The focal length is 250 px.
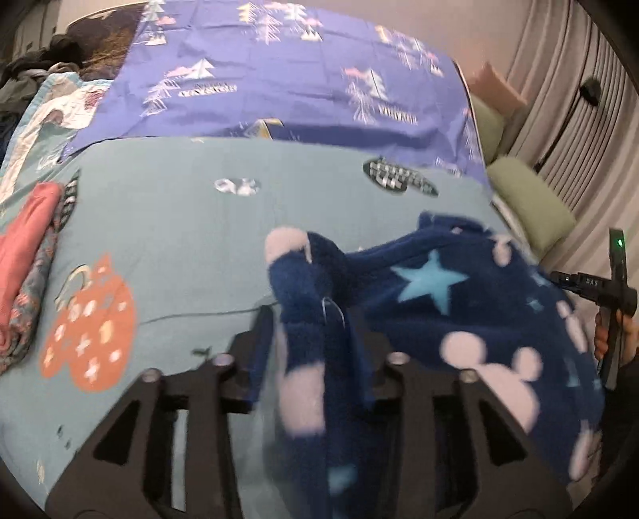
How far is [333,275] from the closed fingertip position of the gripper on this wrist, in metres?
0.03

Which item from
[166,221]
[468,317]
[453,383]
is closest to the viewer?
[453,383]

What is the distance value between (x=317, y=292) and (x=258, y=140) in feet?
1.03

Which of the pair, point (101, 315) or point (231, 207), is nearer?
point (101, 315)

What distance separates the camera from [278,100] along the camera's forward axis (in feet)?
1.80

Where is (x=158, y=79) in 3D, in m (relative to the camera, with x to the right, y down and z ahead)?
(-0.477, -0.552, 0.522)

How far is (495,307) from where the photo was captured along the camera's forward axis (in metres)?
0.14

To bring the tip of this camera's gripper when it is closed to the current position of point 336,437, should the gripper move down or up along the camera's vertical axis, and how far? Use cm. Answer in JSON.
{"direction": "down", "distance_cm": 3.4}

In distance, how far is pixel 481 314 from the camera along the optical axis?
0.14m

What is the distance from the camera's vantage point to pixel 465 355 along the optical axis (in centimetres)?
11.0

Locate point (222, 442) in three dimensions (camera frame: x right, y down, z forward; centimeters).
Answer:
(-2.3, 5.0, 4.8)

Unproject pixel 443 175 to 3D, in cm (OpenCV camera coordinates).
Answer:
(33.7, -19.3, 52.7)

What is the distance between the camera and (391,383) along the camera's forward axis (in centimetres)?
6.9

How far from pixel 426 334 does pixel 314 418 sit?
8.1cm

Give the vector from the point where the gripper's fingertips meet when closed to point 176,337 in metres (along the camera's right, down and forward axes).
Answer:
(-0.085, 0.020, 0.005)

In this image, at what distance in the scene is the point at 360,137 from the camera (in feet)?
1.93

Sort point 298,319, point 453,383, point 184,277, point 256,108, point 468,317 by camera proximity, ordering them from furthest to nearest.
point 256,108, point 184,277, point 468,317, point 298,319, point 453,383

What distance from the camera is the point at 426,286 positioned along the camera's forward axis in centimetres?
14.8

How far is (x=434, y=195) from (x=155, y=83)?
0.82m

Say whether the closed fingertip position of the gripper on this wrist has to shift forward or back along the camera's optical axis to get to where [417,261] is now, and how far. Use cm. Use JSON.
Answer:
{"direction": "forward", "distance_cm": 3.4}

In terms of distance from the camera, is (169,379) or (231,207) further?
(231,207)

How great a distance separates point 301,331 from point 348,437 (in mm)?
49

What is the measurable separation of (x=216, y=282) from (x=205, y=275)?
10mm

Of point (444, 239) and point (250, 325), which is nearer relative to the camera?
point (250, 325)

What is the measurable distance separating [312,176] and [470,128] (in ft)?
3.38

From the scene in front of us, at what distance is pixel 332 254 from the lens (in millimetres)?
145

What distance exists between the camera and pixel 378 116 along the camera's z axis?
25.53 inches
